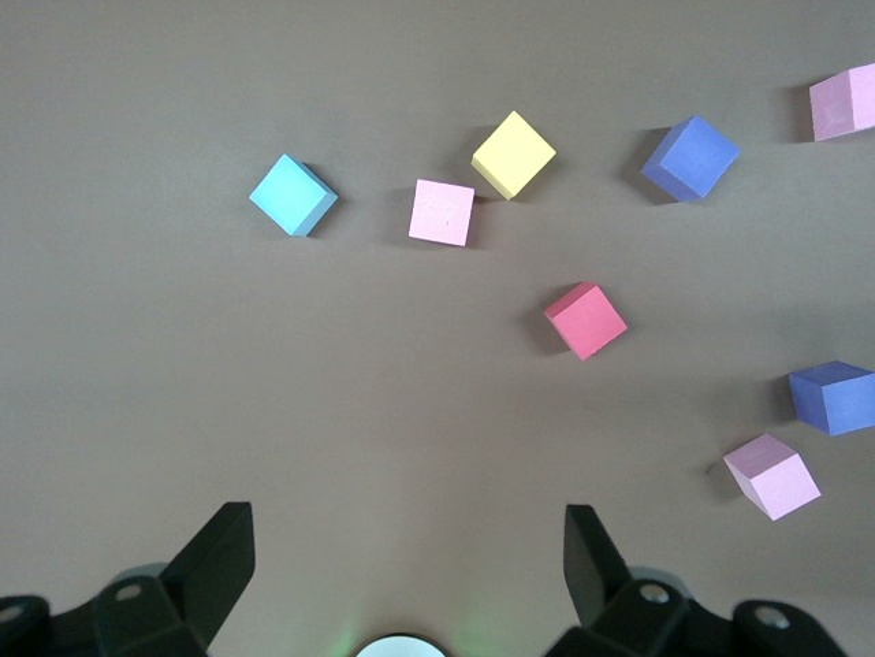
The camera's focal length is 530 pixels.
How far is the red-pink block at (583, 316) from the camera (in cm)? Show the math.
Real size ≈ 6.9 cm
Edges: (567, 294), (604, 345)
Size in the image = √((604 − 567)² + (345 − 294)²) = 63 px
Distance from the camera = focal length × real size ÷ size in the image = 530 × 6.9 ÷ 63 = 58.0 cm
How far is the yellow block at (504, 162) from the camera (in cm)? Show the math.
Real size ≈ 6.6 cm
Edges: (487, 180), (535, 132)
Size in the image = √((535 − 487)² + (180 − 132)²) = 68 px
Distance from the camera = focal length × real size ÷ size in the image = 530 × 6.6 ÷ 68 = 51.4 cm
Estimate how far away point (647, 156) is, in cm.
59.7
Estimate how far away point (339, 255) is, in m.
0.626
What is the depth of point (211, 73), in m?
0.592
